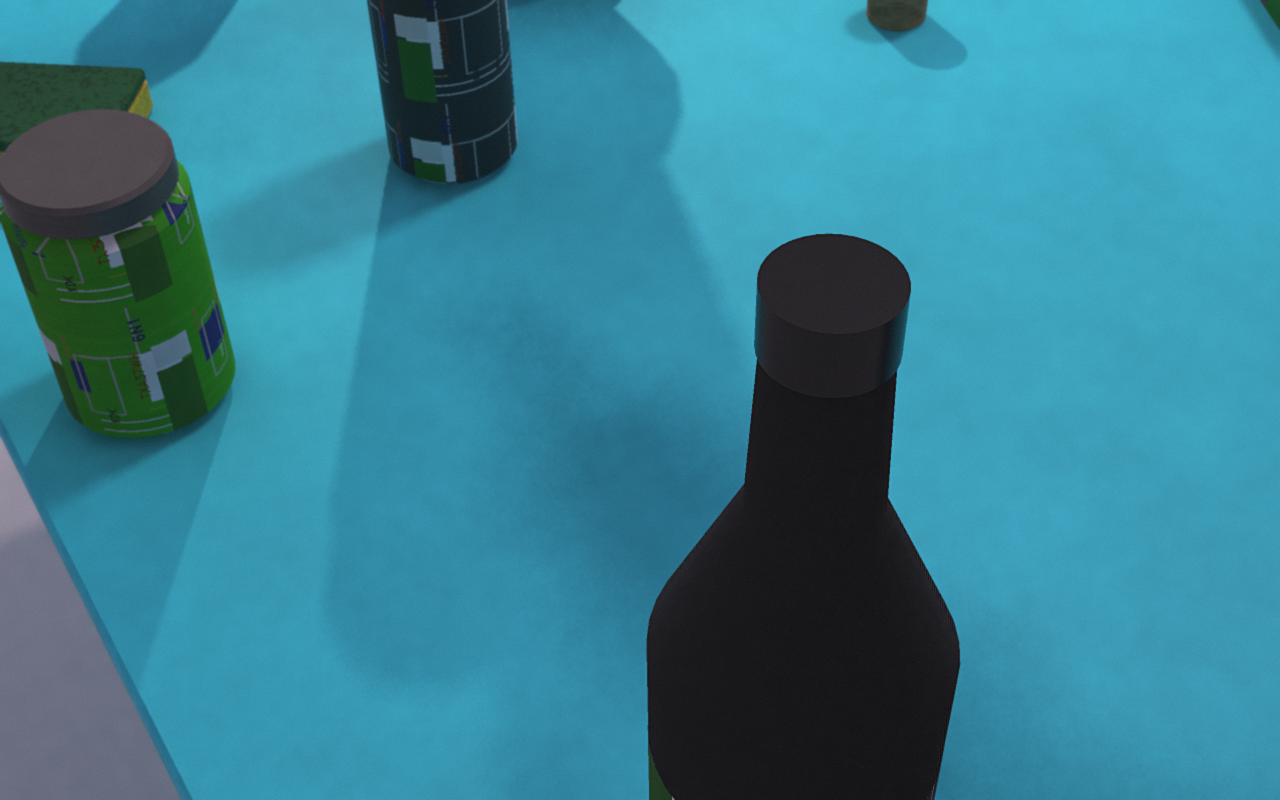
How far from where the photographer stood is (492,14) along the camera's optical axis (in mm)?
788

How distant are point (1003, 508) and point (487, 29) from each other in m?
0.326

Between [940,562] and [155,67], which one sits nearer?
[940,562]

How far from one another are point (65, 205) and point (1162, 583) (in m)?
0.446

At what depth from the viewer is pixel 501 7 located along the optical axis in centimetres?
79.4

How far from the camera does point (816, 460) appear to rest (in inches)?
13.51

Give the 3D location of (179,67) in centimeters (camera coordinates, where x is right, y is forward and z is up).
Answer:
(-25.3, 92.4, 18.2)

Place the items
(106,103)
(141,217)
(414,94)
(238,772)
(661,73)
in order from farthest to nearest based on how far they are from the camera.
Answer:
(661,73)
(106,103)
(414,94)
(141,217)
(238,772)

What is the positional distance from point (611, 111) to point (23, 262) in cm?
33.8

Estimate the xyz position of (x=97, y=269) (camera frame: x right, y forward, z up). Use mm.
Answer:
(-209, 650, 50)

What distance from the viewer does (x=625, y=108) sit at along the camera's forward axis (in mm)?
890

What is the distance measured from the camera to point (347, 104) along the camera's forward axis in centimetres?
89.7

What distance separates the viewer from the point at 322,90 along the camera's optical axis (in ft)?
2.974

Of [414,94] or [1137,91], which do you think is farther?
[1137,91]

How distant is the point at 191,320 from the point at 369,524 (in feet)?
0.366

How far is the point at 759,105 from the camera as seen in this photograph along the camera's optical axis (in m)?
0.891

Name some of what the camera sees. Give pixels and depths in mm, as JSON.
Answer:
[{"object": "jar", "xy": [116, 271], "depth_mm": 653}]

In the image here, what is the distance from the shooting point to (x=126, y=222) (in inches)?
25.39
